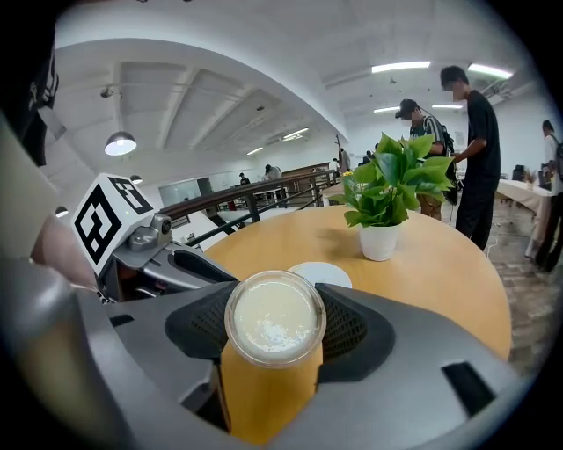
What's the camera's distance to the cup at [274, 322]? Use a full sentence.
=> The cup at [274, 322] appears at a camera distance of 6.8 centimeters.
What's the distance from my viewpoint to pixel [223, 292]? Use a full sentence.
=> Seen from the camera, pixel [223, 292] lies at a depth of 7.3 centimeters.
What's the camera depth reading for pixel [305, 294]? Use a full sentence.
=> The scene depth at pixel [305, 294] is 7.7 centimeters.
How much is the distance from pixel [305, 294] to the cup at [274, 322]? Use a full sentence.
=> Measured in 3D, the distance from pixel [305, 294] to the cup at [274, 322] is 2.5 centimeters.
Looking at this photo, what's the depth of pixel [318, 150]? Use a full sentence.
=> The range from the camera to pixel [318, 150] is 509.5 centimeters.
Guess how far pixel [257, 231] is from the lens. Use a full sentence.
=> The z-distance from the camera to pixel [257, 231] is 66.6 centimeters.
